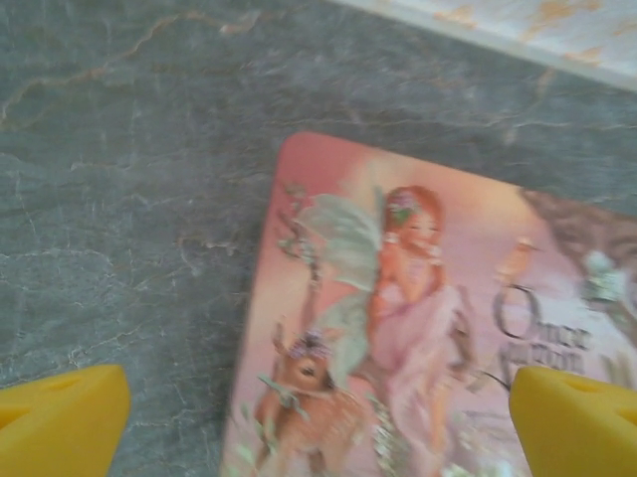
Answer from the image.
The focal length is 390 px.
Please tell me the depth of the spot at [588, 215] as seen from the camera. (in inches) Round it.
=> 9 inches
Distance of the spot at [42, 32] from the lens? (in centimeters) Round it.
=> 26 centimeters
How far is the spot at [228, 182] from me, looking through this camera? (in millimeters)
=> 265 millimeters
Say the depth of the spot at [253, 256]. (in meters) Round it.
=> 0.26 meters
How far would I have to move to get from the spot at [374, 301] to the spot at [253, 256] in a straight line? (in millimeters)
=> 105 millimeters
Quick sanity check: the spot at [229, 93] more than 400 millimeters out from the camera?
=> No
